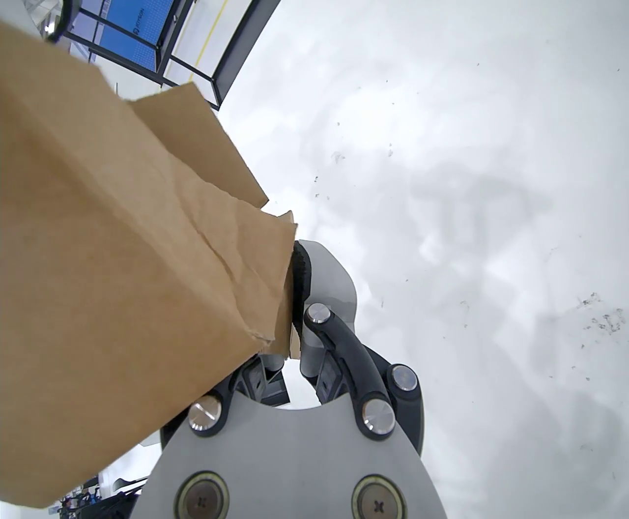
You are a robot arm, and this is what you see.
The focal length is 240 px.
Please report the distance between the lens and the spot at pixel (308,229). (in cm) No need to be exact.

around 29 centimetres

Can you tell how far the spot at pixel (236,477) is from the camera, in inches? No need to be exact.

around 2 inches

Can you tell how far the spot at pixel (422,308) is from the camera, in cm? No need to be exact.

around 19 centimetres

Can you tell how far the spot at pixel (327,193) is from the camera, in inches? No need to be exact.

around 11 inches

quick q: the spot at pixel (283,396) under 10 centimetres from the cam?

no

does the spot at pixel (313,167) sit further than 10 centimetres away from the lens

yes

